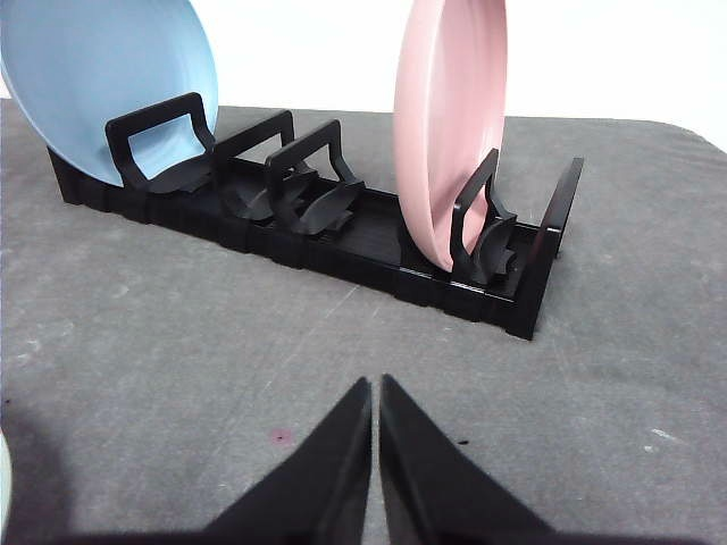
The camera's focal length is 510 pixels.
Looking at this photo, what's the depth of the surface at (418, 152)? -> 25.7 cm
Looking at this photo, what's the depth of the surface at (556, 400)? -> 28.0 cm
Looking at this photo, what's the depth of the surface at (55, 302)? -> 33.2 cm
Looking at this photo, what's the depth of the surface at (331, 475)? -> 8.0 cm
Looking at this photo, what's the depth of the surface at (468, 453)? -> 24.9 cm
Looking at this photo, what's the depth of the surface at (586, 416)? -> 27.2 cm
